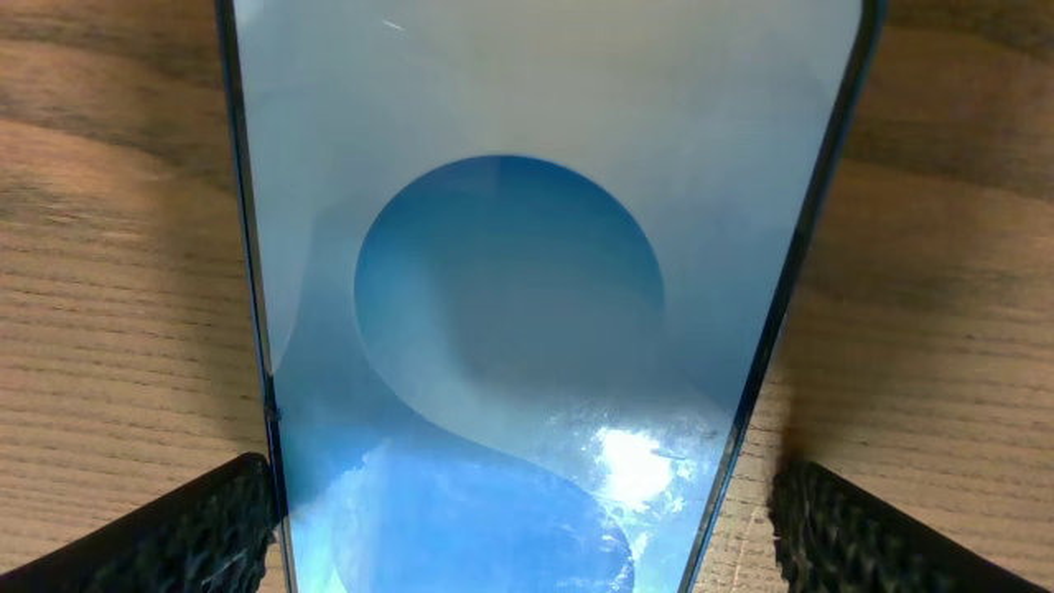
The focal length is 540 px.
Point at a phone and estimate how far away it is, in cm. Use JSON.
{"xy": [536, 167], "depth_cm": 7.2}
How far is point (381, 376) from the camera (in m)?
0.09
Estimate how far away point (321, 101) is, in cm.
7.1
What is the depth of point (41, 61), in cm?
7.4
